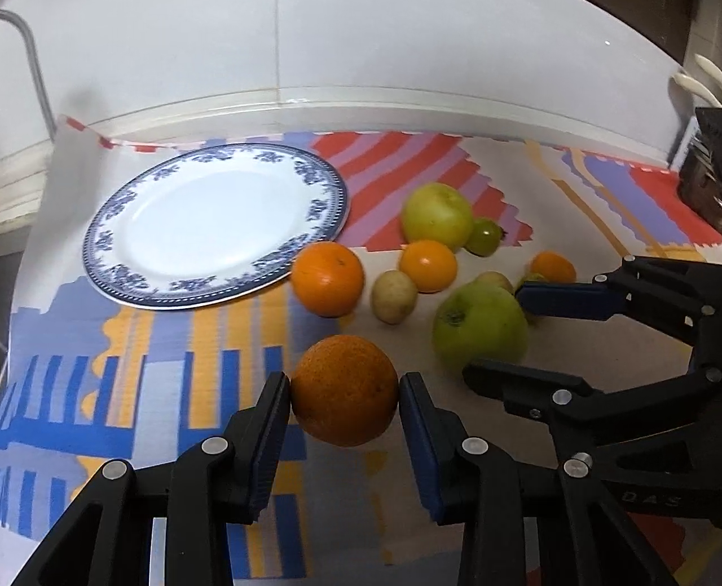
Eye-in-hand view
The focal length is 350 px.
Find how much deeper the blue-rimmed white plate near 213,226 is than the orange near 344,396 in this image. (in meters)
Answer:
Close to 0.14 meters.
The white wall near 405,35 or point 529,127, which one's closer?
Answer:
The white wall near 405,35 is closest.
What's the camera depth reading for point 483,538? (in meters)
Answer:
That's 0.05 meters.
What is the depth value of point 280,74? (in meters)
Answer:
Depth: 0.31 meters.
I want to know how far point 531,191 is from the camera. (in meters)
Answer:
About 0.33 meters.
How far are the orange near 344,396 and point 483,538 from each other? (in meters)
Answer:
The distance is about 0.07 meters.
